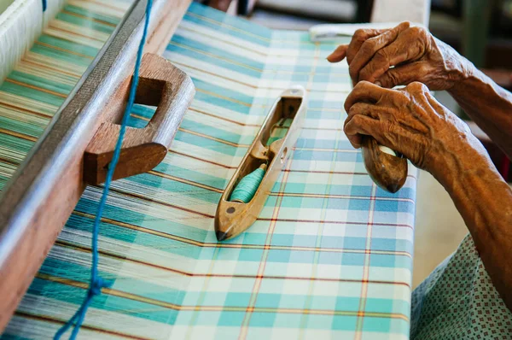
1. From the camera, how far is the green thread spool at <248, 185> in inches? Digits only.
47.7
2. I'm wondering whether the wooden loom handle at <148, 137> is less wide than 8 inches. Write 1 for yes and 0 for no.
1
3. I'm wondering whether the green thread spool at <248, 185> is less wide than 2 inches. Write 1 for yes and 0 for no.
1
